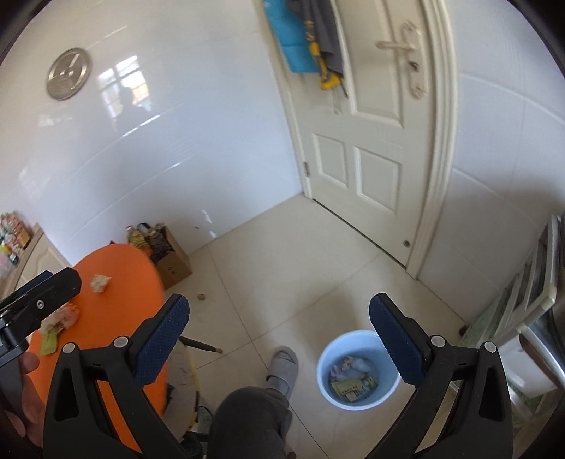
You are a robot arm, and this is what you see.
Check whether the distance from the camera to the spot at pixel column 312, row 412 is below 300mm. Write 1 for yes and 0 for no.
0
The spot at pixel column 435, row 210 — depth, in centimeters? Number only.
60
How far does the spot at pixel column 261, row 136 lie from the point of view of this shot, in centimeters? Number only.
119
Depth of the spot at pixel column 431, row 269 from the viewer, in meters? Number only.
0.74
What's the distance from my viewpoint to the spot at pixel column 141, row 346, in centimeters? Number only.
6
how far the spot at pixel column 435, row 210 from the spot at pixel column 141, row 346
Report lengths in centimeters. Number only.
81
